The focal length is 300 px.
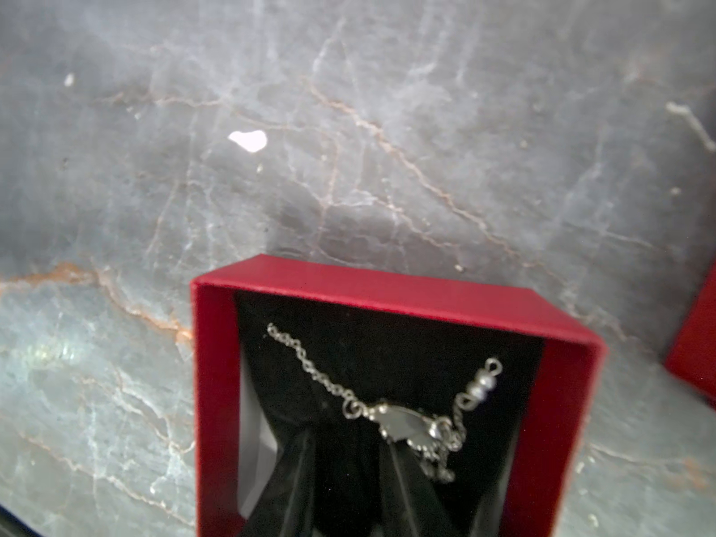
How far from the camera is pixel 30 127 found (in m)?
0.10

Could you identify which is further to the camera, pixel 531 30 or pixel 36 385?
pixel 36 385

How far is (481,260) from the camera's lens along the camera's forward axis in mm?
88

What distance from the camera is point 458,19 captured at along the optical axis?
7.9cm

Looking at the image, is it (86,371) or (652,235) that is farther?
(86,371)

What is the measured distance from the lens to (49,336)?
11.1 cm

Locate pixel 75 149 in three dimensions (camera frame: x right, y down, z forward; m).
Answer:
(-0.096, -0.038, 0.097)

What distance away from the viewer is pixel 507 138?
0.08m

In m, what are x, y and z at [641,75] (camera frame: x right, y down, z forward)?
(0.070, -0.044, 0.076)

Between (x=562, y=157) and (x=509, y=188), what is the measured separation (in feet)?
0.05

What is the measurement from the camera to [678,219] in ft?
0.26

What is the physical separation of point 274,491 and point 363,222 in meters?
0.07

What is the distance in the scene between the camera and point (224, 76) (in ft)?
0.29

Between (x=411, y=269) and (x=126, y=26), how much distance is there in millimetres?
112

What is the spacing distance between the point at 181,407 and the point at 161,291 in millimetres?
41

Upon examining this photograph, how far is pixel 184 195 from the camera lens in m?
0.10

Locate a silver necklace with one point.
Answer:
(396, 419)
